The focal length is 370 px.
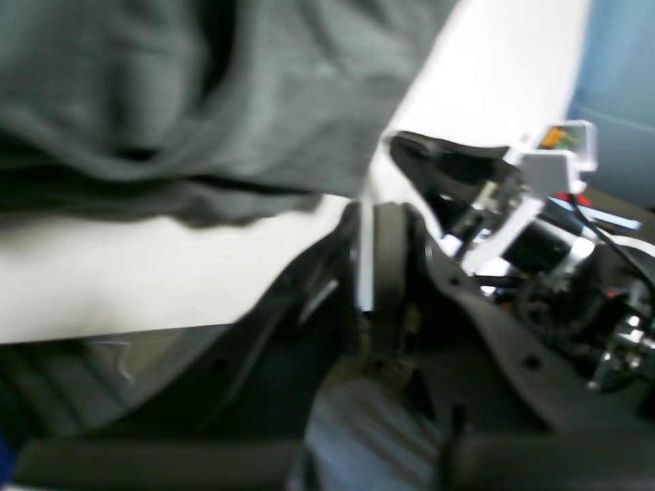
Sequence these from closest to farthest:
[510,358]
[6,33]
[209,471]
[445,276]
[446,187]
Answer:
[209,471] → [510,358] → [445,276] → [6,33] → [446,187]

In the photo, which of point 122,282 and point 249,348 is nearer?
point 249,348

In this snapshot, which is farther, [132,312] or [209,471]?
[132,312]

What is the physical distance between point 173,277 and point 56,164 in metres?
0.082

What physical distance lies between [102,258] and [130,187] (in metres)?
0.036

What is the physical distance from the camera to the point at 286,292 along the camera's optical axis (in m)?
0.083

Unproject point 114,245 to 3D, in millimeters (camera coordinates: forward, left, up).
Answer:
(186, 97, 0)

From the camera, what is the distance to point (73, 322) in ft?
0.621

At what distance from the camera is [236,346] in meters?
0.069

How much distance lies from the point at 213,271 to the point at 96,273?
62mm

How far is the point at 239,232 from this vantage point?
0.237m

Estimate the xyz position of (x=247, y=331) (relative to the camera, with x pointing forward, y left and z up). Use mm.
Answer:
(72, 15, -16)

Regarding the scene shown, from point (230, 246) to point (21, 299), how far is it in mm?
97

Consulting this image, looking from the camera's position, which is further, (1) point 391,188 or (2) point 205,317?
(1) point 391,188

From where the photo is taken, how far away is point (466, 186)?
0.269 m

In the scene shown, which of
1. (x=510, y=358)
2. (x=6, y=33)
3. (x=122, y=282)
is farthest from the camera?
(x=122, y=282)

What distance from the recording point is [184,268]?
0.220 metres

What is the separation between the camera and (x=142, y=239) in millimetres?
195

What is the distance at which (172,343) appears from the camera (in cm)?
23.5

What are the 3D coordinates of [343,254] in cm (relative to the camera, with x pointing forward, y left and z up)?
(9.6, -0.4, -0.2)

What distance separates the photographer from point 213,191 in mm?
200

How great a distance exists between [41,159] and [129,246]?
0.055m

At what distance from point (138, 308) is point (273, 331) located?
0.540 feet
